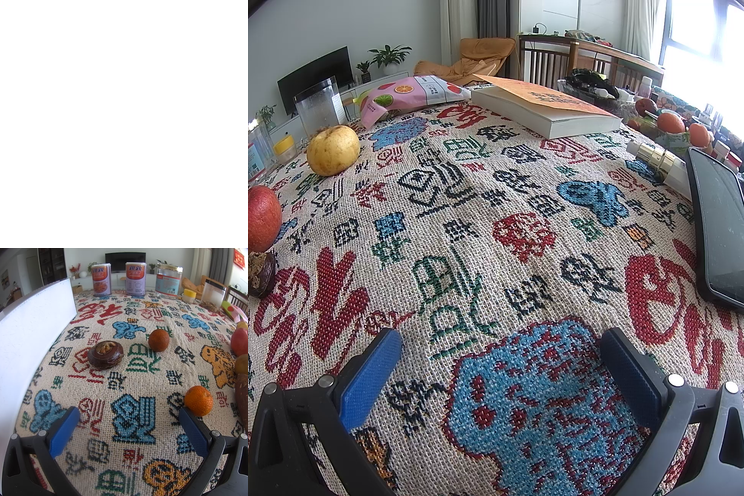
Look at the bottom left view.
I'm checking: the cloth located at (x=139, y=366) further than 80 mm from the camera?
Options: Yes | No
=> Yes
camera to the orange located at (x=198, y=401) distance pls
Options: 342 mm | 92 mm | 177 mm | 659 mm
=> 92 mm
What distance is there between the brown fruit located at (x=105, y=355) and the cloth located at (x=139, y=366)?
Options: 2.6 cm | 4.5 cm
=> 4.5 cm
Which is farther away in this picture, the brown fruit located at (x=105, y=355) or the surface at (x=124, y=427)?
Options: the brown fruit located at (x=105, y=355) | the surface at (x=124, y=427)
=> the brown fruit located at (x=105, y=355)
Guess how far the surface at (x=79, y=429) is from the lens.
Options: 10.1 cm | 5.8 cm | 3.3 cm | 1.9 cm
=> 10.1 cm
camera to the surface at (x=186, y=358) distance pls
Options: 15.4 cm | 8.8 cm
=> 15.4 cm
